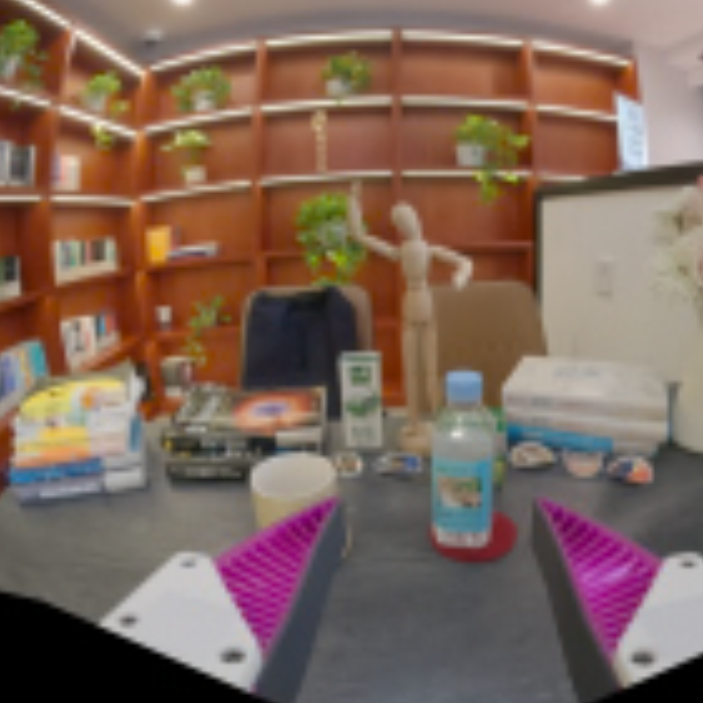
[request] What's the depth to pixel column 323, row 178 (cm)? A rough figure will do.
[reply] 234 cm.
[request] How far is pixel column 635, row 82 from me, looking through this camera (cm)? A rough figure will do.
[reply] 197 cm.
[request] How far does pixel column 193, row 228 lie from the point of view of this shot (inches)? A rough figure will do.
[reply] 102 in.
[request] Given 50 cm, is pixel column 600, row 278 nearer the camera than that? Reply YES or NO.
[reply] NO.
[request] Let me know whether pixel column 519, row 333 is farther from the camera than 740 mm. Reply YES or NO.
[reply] YES.
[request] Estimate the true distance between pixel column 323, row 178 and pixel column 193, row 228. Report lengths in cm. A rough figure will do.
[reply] 92 cm.
